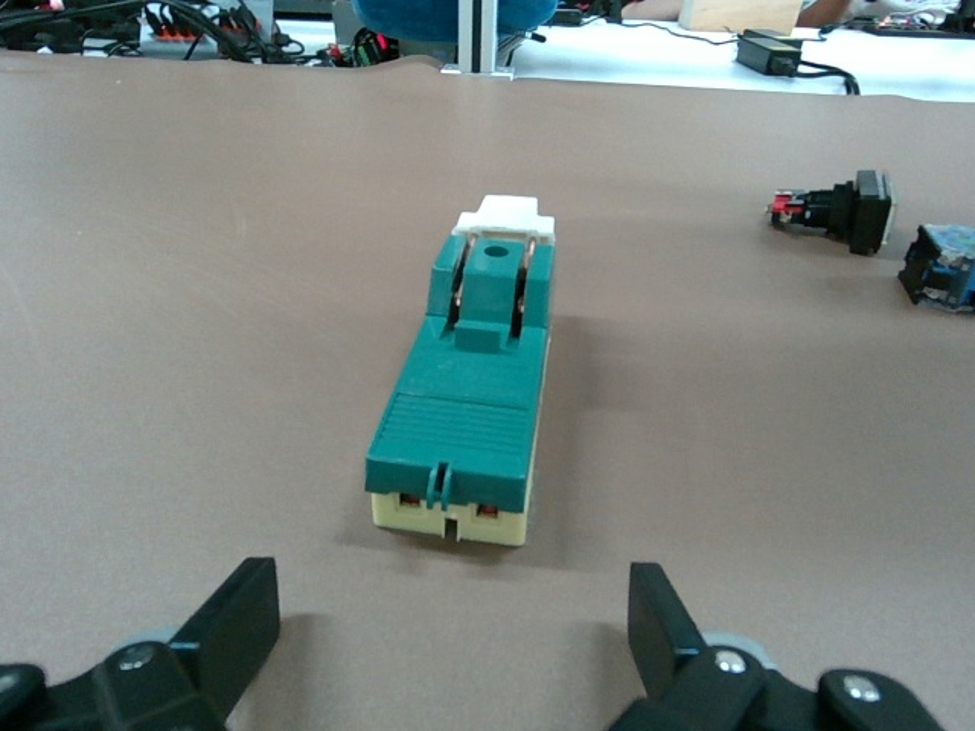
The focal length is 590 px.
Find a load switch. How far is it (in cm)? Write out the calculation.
Position in the image: (466, 389)
Edges: (406, 359), (542, 375)
Apparent size = √((542 − 406)² + (375 − 359)²) = 137 px
Physical size ≈ 4.3 cm
Distance from the camera = focal length × physical size ÷ apparent size = 590 × 4.3 ÷ 137 = 18.5 cm
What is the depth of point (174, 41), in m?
0.737
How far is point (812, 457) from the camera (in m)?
0.203
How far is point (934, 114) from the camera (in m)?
0.593
